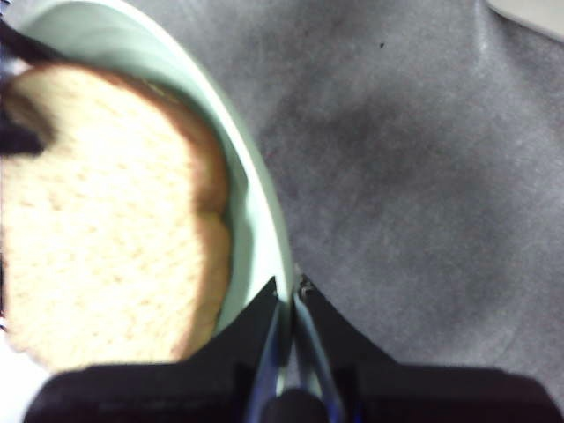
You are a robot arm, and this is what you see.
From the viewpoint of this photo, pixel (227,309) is 17 centimeters away.
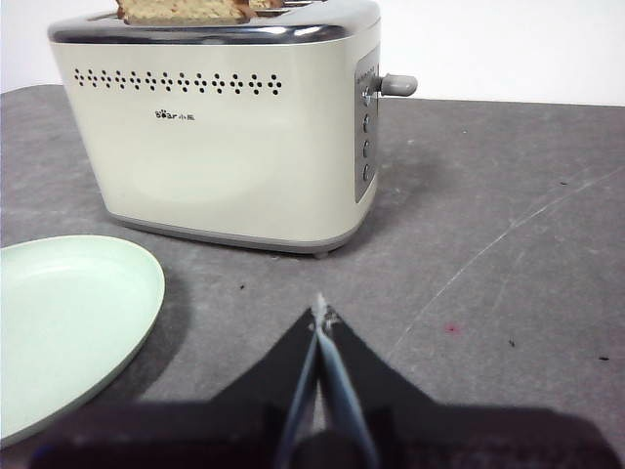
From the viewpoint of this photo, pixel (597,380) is 26 centimeters away.
